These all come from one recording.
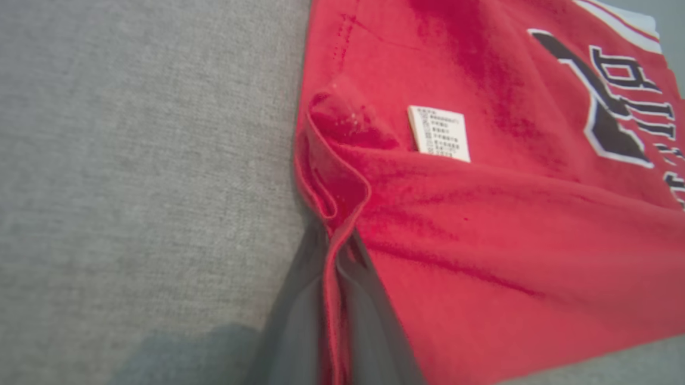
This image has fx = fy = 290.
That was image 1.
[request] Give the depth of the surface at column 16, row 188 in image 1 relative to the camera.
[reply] The range from the camera to the surface at column 16, row 188 in image 1 is 70 millimetres.
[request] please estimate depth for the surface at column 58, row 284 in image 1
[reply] Seen from the camera, the surface at column 58, row 284 in image 1 lies at a depth of 66 millimetres.
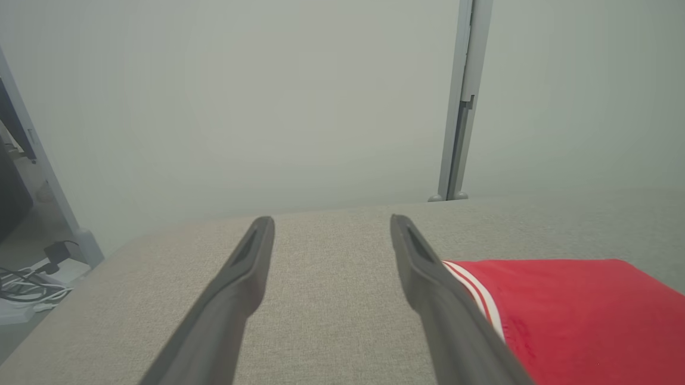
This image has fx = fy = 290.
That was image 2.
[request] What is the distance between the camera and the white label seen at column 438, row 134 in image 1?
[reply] Seen from the camera, the white label seen at column 438, row 134 in image 1 lies at a depth of 117 millimetres.
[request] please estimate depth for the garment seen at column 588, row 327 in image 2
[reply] The depth at the garment seen at column 588, row 327 in image 2 is 217 millimetres.
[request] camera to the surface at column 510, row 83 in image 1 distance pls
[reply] The camera is separated from the surface at column 510, row 83 in image 1 by 131 millimetres.
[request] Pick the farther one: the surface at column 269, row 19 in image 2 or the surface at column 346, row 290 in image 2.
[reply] Seen from the camera, of the surface at column 269, row 19 in image 2 and the surface at column 346, row 290 in image 2 the further one is the surface at column 269, row 19 in image 2.
